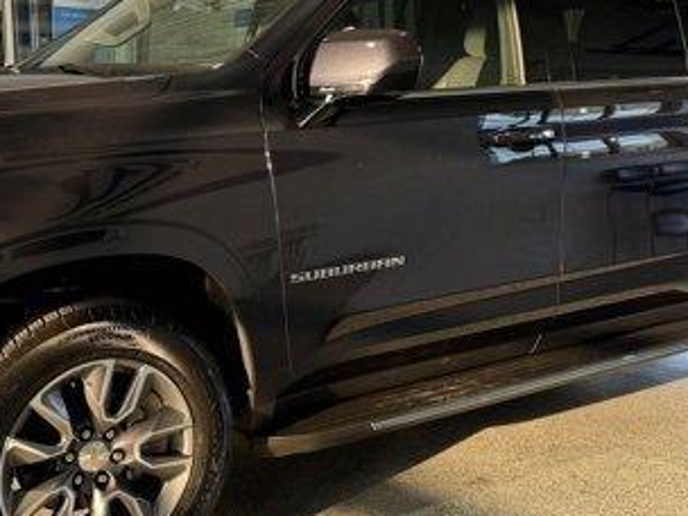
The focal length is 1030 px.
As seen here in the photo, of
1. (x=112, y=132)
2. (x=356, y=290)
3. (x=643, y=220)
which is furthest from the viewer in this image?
(x=643, y=220)

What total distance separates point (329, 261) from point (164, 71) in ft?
2.42

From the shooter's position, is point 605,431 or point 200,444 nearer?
point 200,444

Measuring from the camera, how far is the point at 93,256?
2.58 metres

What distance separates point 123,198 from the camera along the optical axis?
2593mm

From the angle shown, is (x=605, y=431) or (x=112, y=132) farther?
(x=605, y=431)

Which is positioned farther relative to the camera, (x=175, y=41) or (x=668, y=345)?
(x=668, y=345)

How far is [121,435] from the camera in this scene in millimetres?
2717

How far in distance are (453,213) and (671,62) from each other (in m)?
1.36

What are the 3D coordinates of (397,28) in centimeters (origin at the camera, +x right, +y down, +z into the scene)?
(17, -75, 336)

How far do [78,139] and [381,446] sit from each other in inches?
76.8

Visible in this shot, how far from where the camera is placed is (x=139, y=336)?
2.67 meters

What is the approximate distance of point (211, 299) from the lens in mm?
2866

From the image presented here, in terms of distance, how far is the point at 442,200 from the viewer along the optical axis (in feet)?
10.6

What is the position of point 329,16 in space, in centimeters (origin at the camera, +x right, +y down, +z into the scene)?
(-5, -72, 307)

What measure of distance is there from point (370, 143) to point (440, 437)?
4.94 feet

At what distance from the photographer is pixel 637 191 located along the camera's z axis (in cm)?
380

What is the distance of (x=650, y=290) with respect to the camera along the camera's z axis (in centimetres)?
401

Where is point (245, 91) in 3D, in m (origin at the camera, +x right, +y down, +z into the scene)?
(-0.27, -0.46, 2.84)

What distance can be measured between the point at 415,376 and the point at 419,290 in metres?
0.29

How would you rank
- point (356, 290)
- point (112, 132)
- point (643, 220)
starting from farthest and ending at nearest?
point (643, 220) → point (356, 290) → point (112, 132)

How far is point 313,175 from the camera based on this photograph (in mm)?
2927

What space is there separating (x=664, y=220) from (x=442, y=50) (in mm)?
1124
